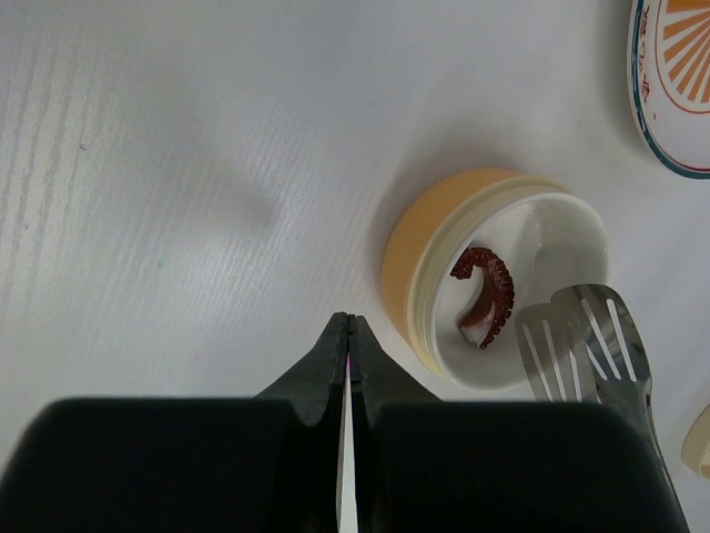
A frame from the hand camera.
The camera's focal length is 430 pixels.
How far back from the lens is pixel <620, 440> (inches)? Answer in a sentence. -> From where the picture was taken, pixel <620, 440> is about 1.3 in away.
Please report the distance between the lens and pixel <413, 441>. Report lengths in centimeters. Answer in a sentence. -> In this image, the depth of pixel <413, 441> is roughly 3.2 cm.
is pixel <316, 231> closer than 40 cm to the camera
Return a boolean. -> True
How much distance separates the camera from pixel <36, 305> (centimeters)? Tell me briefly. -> The distance between the lens and pixel <36, 305> is 18.4 cm.
